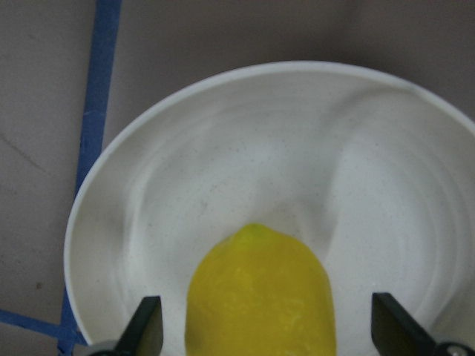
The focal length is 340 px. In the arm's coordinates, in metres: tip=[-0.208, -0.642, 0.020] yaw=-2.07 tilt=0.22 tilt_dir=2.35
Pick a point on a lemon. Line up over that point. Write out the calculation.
Lemon: at (259, 296)
Where the gripper would land: (264, 282)
Offset right in the image ≈ -0.002 m
Offset up in the image ≈ 0.031 m, ignoring height (the point only appears below the landing spot because of the viewpoint)
Image right, in the arm's axes = (cos(yaw), sin(yaw)) = (cos(-2.07), sin(-2.07)) = (-0.479, -0.878)
Image up, in the arm's axes = (-sin(yaw), cos(yaw)) = (0.878, -0.479)
Move = offset right * image right + offset up * image up = -0.002 * (-0.479, -0.878) + 0.031 * (0.878, -0.479) = (0.028, -0.013) m
New position = tip + move = (-0.208, -0.642) + (0.028, -0.013) = (-0.180, -0.655) m
Distance to move = sqrt(0.028^2 + (-0.013)^2) = 0.031 m
Lined up before moving (within 0.02 m)? 0.031 >= 0.02, so no
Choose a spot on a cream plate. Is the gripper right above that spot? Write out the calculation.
Cream plate: at (223, 134)
Where the gripper would land: (264, 282)
Offset right in the image ≈ -0.018 m
Offset up in the image ≈ 0.078 m
Image right, in the arm's axes = (cos(yaw), sin(yaw)) = (cos(-2.07), sin(-2.07)) = (-0.479, -0.878)
Image up, in the arm's axes = (-sin(yaw), cos(yaw)) = (0.878, -0.479)
Move = offset right * image right + offset up * image up = -0.018 * (-0.479, -0.878) + 0.078 * (0.878, -0.479) = (0.077, -0.022) m
New position = tip + move = (-0.208, -0.642) + (0.077, -0.022) = (-0.131, -0.664) m
Distance to move = sqrt(0.077^2 + (-0.022)^2) = 0.080 m
Lined up (within 0.02 m)? 0.080 >= 0.02, so no
